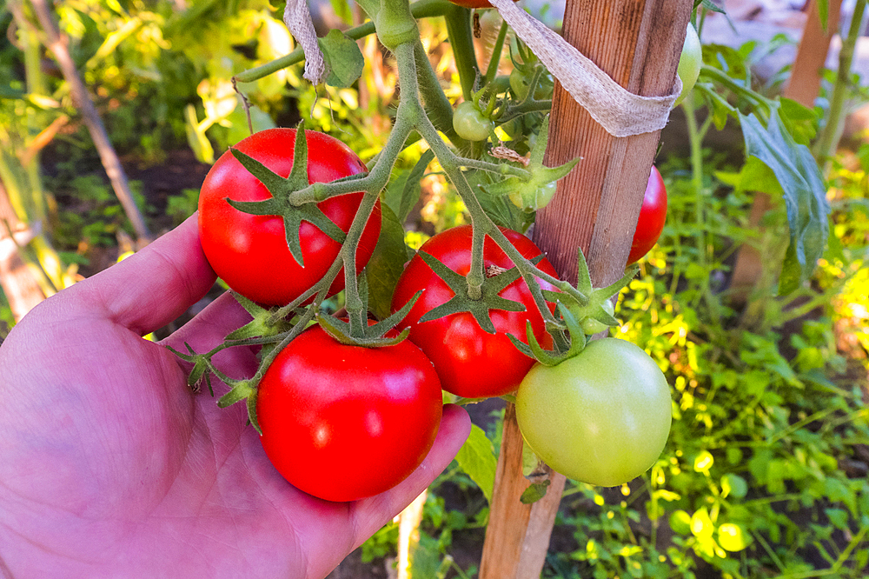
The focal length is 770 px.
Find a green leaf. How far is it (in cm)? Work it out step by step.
Pixel: (794, 193)
Endpoints: (773, 111), (810, 275)
Size in pixels = √((810 - 773)² + (275 - 111)²) = 168 px
Physical size ≈ 7.5 cm
Distance = focal length · physical size / size in pixels = 770 · 7.5 / 168 = 34.4 cm
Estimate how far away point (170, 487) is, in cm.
32.3
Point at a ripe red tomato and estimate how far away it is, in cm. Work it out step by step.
Pixel: (347, 415)
Endpoints: (258, 418), (442, 409)
Size in pixels = √((442 - 258)² + (418 - 409)²) = 184 px
Physical size ≈ 6.6 cm
Distance = focal length · physical size / size in pixels = 770 · 6.6 / 184 = 27.6 cm
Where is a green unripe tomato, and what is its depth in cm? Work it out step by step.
Pixel: (596, 413)
Endpoints: (518, 420), (669, 406)
Size in pixels = √((669 - 518)² + (420 - 406)²) = 152 px
Physical size ≈ 5.1 cm
Distance = focal length · physical size / size in pixels = 770 · 5.1 / 152 = 25.8 cm
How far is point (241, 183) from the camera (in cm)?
28.1
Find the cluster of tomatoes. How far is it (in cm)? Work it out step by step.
Pixel: (404, 382)
Endpoints: (202, 243), (647, 462)
Size in pixels = √((647 - 202)² + (462 - 243)²) = 496 px
Physical size ≈ 17.8 cm
Distance = focal length · physical size / size in pixels = 770 · 17.8 / 496 = 27.6 cm
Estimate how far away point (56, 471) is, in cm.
30.5
